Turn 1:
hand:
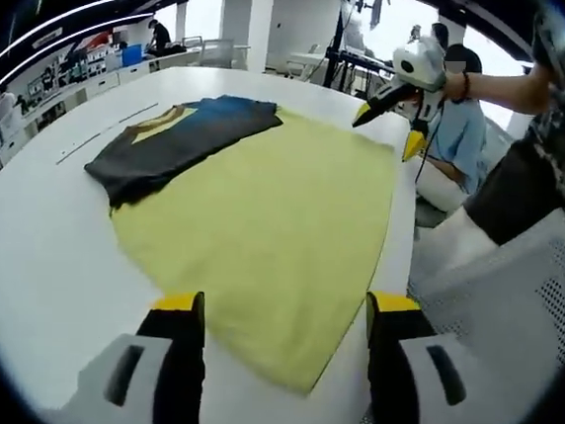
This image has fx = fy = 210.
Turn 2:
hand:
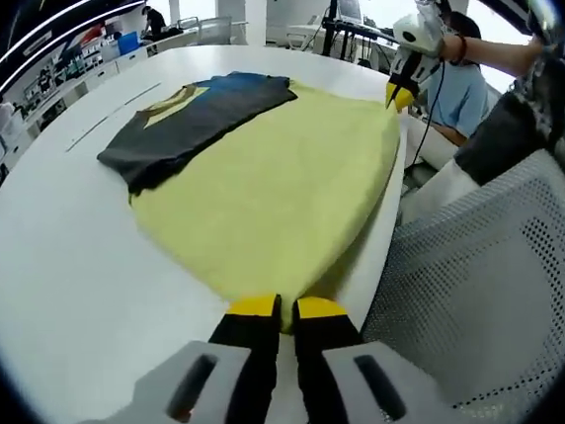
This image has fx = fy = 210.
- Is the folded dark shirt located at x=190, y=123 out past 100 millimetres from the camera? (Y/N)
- Y
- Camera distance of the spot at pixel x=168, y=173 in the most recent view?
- Maybe 196 millimetres.
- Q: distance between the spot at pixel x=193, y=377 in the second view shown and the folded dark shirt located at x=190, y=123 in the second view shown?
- About 287 millimetres.
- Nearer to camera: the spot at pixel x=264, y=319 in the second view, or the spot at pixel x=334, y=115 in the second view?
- It's the spot at pixel x=264, y=319 in the second view.
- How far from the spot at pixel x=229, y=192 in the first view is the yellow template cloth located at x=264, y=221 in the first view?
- About 54 millimetres.
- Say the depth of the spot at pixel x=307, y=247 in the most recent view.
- 145 millimetres, roughly.
